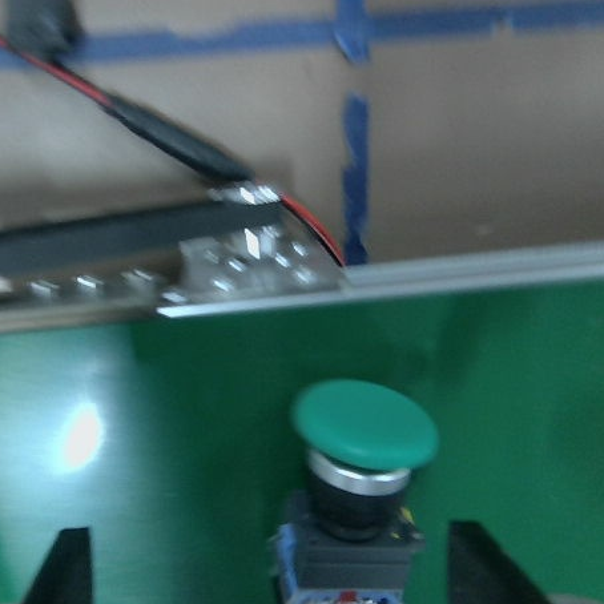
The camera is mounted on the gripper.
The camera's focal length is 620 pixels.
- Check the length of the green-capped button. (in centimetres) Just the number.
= 4.3
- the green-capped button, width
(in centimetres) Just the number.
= 2.5
